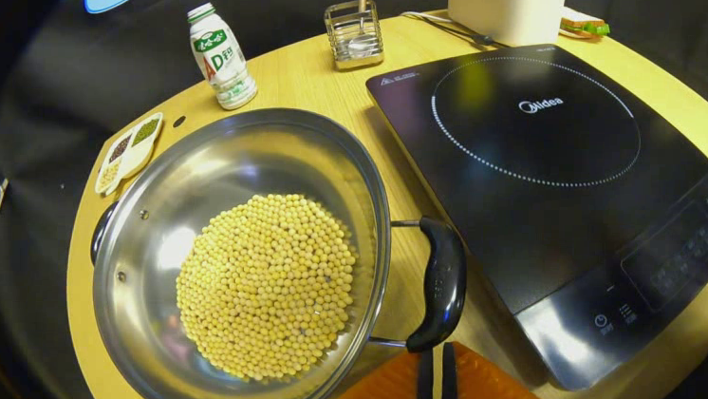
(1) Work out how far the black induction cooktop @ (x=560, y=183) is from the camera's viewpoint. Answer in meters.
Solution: 0.175
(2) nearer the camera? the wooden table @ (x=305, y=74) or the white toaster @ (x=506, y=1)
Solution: white toaster
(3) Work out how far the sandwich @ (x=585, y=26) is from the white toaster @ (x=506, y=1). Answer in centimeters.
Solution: 20.9
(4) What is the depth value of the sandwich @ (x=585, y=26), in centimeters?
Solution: 35.2
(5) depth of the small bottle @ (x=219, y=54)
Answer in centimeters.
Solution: 36.3
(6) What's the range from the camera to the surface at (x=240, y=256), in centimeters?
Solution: 25.3
